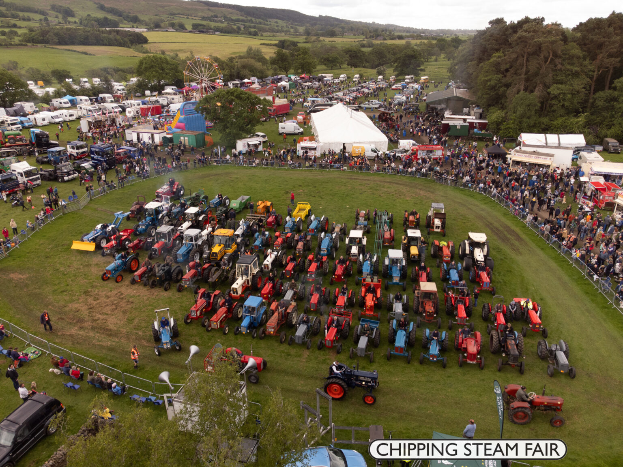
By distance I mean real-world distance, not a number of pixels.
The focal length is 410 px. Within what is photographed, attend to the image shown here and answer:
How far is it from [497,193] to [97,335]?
29316 millimetres

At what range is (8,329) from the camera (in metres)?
18.6

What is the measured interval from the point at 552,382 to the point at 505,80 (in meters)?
46.5

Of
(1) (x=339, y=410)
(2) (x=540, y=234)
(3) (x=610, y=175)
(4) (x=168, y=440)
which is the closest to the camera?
(4) (x=168, y=440)

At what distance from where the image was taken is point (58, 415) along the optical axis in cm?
1019

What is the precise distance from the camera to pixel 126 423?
28.2 feet

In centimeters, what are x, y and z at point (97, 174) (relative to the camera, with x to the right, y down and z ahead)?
(-2063, -572, 3956)

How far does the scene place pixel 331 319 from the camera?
18.1 m

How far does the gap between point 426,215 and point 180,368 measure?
67.4 ft

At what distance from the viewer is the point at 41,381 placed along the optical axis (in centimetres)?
1584

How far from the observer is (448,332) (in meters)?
18.4

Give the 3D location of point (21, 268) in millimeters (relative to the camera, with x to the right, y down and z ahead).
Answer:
(-16812, 2032, 23812)

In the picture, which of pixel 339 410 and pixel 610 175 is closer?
pixel 339 410

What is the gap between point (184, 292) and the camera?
843 inches

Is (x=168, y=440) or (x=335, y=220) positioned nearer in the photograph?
(x=168, y=440)

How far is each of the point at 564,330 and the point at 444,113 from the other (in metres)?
45.5

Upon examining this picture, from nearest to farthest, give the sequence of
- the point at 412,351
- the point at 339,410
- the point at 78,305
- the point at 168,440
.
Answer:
the point at 168,440, the point at 339,410, the point at 412,351, the point at 78,305

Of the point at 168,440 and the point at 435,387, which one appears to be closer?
the point at 168,440

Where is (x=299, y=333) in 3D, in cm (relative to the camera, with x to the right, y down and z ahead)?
(-49, 423, 1739)

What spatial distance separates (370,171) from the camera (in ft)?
130

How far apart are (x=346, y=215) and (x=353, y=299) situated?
1091 centimetres

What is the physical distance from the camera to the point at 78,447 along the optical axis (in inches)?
317

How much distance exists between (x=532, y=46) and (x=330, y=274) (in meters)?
43.8
